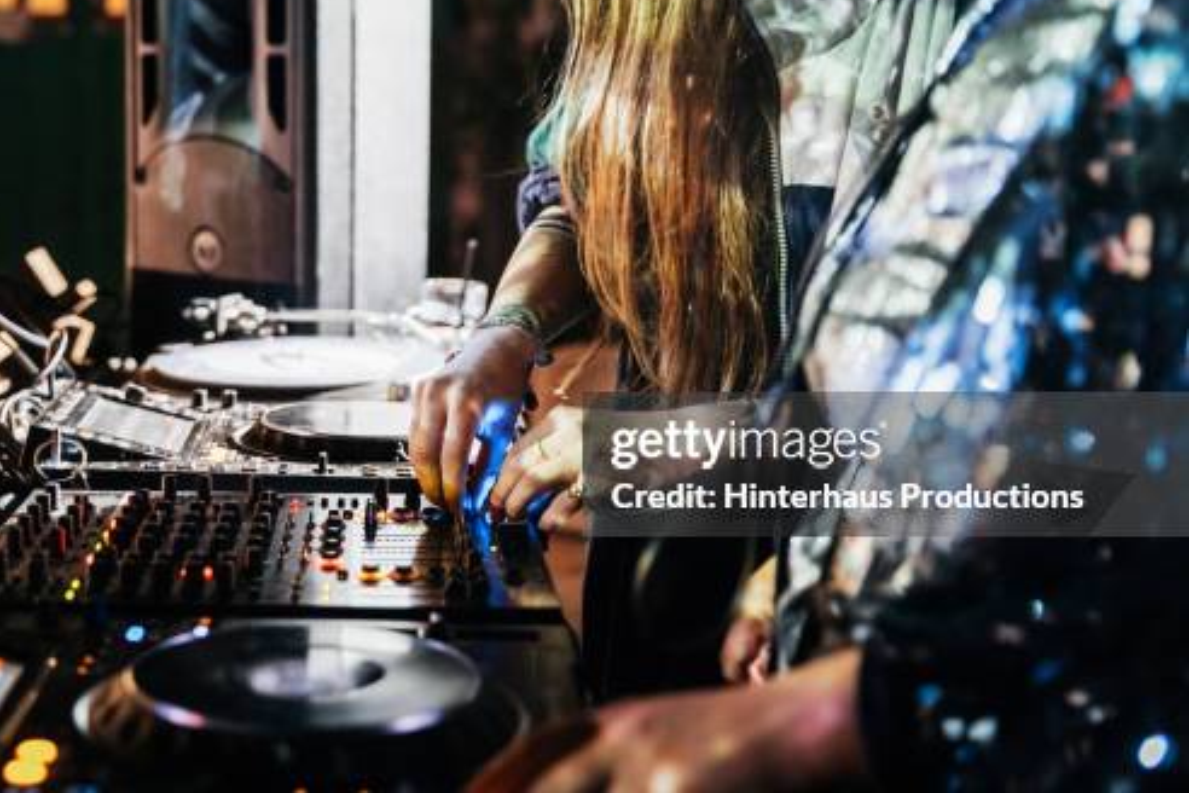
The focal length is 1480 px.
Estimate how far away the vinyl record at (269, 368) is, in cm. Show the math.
Edge pixels: (144, 365), (428, 365)
True span ≈ 39.1 cm
Span in the image = 428 - 144 = 284 px
Depth = focal length · true span / span in the image = 1480 · 39.1 / 284 = 203.8 cm
